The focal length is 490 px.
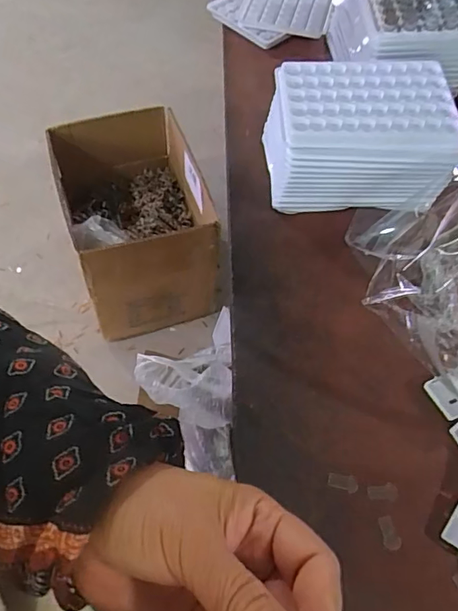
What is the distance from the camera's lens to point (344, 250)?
0.380 meters

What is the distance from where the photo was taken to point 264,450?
30.1 centimetres

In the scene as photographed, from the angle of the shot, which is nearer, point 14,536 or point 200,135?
point 14,536

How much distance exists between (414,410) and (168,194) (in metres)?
0.971

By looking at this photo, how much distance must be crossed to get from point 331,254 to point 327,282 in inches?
1.03

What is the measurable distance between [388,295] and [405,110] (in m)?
0.164

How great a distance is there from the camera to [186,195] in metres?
1.183

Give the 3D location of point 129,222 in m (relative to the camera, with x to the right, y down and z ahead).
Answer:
(-0.237, -0.198, 1.168)

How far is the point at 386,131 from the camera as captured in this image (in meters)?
0.356

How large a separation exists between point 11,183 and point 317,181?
1.298m

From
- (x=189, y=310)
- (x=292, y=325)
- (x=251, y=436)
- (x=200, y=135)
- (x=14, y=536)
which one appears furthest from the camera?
(x=200, y=135)

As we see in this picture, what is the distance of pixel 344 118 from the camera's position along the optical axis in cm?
36.0

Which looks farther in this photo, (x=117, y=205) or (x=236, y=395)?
(x=117, y=205)

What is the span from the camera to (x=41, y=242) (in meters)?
1.314

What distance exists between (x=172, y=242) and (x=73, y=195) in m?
0.414

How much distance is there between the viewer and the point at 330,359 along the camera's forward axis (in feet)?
1.099

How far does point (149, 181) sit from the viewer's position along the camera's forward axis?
4.008ft

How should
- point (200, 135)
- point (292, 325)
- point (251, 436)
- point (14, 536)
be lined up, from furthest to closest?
1. point (200, 135)
2. point (292, 325)
3. point (251, 436)
4. point (14, 536)

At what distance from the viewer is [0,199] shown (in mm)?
1422

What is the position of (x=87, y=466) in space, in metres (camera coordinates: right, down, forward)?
(-0.061, 0.070, 0.208)

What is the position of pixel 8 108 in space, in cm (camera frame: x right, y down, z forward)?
(-77.4, -68.8, 171.2)

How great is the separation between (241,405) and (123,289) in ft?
2.342

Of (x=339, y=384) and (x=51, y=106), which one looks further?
(x=51, y=106)
